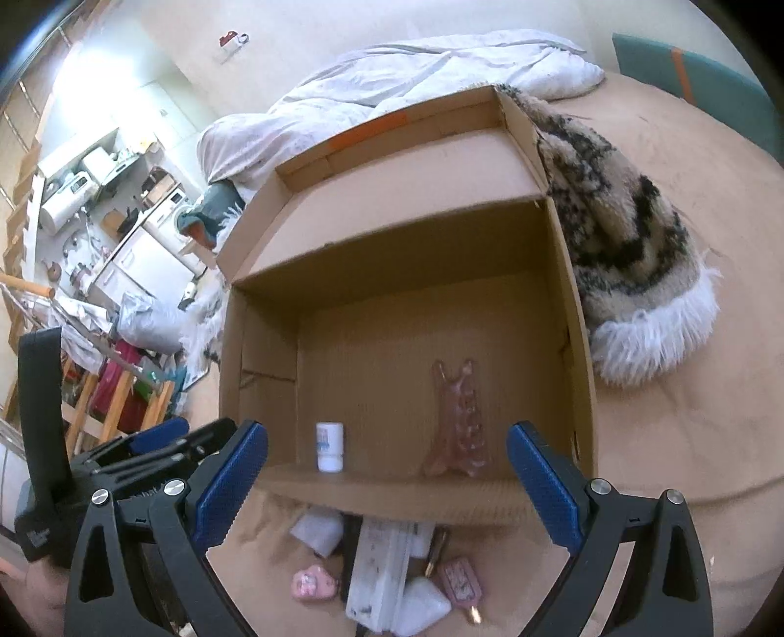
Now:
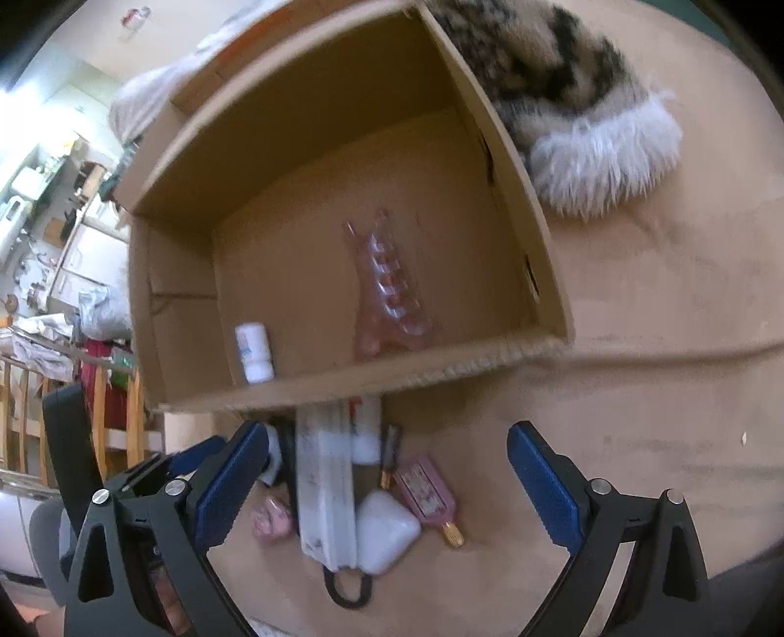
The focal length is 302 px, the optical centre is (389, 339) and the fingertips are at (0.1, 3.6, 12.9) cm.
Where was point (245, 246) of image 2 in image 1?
[335, 345]
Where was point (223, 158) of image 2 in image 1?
[337, 270]
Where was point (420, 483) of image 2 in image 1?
[459, 576]
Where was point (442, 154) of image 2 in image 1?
[527, 319]
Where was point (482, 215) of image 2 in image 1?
[548, 380]
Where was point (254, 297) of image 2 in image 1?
[336, 396]
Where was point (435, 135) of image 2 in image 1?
[524, 299]
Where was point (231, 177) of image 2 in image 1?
[337, 284]
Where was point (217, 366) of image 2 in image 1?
[285, 445]
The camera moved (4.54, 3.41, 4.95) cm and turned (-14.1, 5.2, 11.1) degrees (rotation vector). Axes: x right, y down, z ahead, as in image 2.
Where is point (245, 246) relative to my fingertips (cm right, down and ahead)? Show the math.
Same point in image 1: (335, 345)
Lens distortion: too large to triangulate
Estimated depth ≈ 25.1 cm
Right of the camera ≈ -13.6 cm
Down from the camera ≈ -8.8 cm
From the fingertips = (right, down, depth) - fingertips = (-13.6, -8.8, 25.1) - (0.1, 3.6, 12.9) = (-13.7, -12.4, 12.2) cm
Between the fingers? no
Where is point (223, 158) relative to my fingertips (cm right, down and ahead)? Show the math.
Same point in image 1: (337, 270)
Lens distortion: too large to triangulate
Estimated depth ≈ 17.2 cm
Right of the camera ≈ -12.6 cm
Down from the camera ≈ -13.7 cm
From the fingertips = (right, down, depth) - fingertips = (-12.6, -13.7, 17.2) - (0.1, 3.6, 12.9) = (-12.7, -17.3, 4.3) cm
Between the fingers? no
